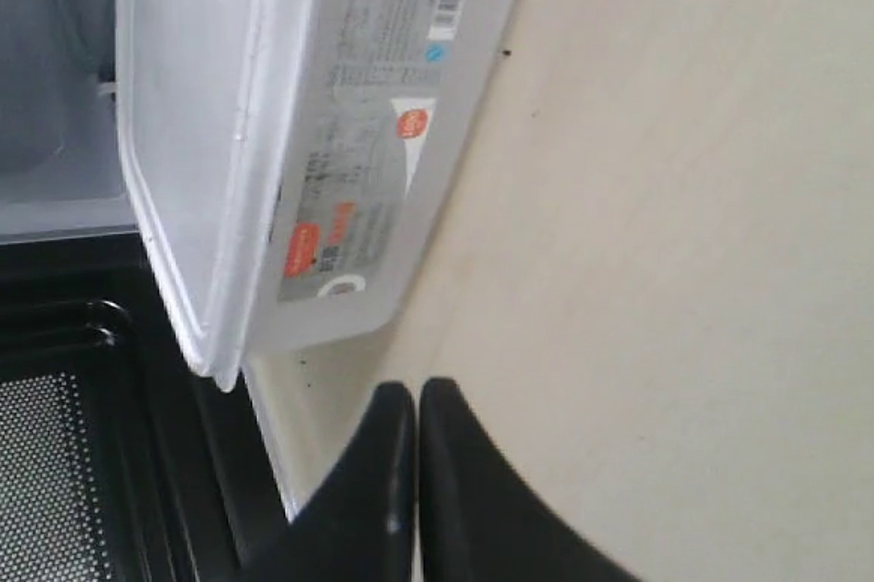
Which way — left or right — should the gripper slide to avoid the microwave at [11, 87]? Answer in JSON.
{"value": "right"}
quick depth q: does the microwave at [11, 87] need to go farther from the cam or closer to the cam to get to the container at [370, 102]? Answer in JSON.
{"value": "closer"}
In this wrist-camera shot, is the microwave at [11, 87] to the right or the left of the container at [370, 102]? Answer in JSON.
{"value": "left"}
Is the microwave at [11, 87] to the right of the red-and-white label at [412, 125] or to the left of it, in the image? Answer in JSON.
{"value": "left"}
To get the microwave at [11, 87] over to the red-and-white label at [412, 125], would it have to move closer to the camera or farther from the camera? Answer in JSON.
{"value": "closer"}
